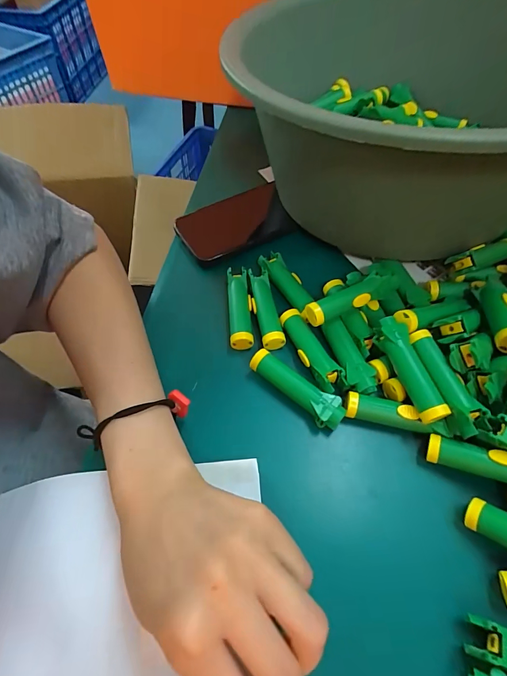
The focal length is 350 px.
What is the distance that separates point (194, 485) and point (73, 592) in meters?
0.101

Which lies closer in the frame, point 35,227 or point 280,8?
point 35,227

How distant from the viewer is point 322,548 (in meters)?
0.248

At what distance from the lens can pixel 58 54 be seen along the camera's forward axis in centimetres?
205.7

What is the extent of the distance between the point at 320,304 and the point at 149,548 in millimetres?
203

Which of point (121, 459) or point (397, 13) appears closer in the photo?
point (121, 459)

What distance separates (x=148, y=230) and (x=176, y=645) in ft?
2.359

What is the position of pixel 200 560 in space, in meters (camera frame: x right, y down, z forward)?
(-0.023, 0.099, 0.155)

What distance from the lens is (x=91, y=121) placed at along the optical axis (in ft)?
2.717

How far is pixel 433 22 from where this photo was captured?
1.520 ft

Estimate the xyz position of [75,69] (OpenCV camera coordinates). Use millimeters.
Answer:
(-1118, -1680, 2205)

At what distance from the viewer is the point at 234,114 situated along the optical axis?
540 mm

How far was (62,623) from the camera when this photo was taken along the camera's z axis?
20.2 cm

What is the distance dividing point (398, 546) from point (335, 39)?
534mm

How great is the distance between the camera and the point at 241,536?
0.545 feet

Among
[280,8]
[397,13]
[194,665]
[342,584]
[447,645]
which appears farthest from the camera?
[397,13]

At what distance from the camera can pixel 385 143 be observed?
0.663 ft

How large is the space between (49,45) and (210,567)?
7.301ft

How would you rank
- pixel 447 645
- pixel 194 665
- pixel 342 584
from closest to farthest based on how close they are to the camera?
1. pixel 194 665
2. pixel 447 645
3. pixel 342 584

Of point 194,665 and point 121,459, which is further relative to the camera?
point 121,459

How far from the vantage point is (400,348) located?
25.7 centimetres

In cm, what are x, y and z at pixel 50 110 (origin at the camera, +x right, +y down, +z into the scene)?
(-47.6, -53.4, 82.4)
